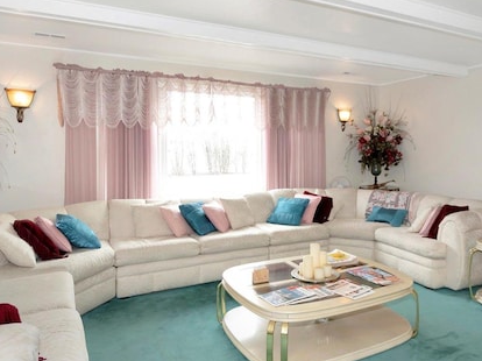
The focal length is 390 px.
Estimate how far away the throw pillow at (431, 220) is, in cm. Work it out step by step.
Opposite edges: (438, 204), (421, 236)
Actual span ≈ 38.3 cm
Span in pixels = sqrt((438 - 421)^2 + (236 - 204)^2) = 36 px
Depth = focal length * actual span / span in pixels = 390 * 38.3 / 36 = 414.9 cm
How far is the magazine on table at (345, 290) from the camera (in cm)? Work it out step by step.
Opposite edges: (324, 286), (373, 290)
Actual span ≈ 34.4 cm
Span in pixels = sqrt((373 - 324)^2 + (290 - 286)^2) = 49 px
Depth = focal length * actual span / span in pixels = 390 * 34.4 / 49 = 273.8 cm
